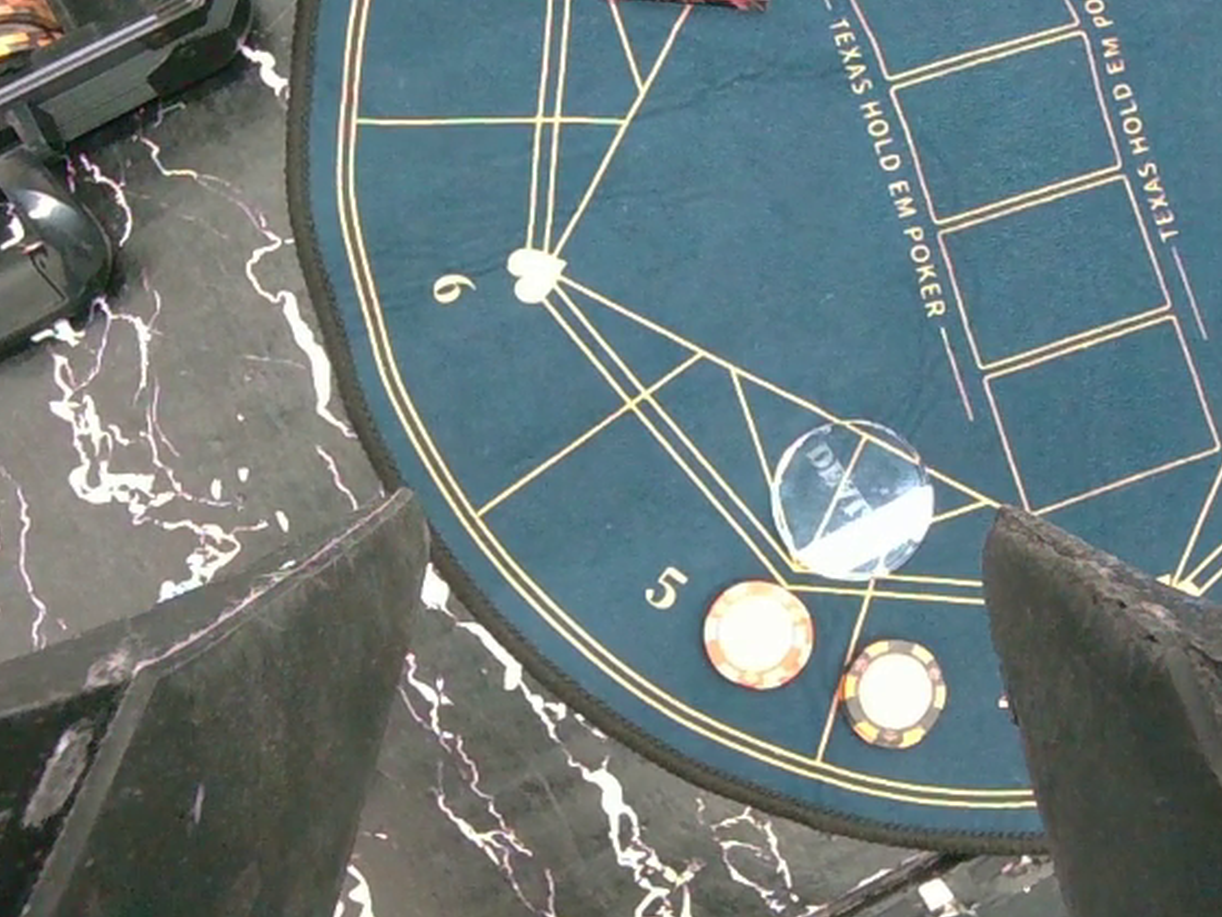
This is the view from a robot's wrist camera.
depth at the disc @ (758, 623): 36 centimeters
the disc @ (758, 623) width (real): 4 centimeters
